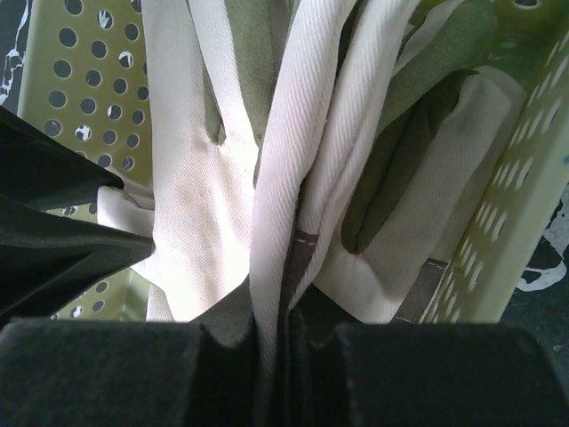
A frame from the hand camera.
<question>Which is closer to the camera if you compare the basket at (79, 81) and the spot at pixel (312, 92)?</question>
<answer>spot at pixel (312, 92)</answer>
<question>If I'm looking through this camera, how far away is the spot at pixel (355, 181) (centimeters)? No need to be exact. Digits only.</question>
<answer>8</answer>
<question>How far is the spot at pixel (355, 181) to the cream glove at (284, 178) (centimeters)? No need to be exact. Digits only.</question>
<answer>2</answer>
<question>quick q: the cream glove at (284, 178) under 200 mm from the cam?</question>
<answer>Yes.</answer>
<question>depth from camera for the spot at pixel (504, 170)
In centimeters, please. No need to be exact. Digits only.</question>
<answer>11</answer>
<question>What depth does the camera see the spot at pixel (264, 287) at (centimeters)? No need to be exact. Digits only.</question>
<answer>8</answer>
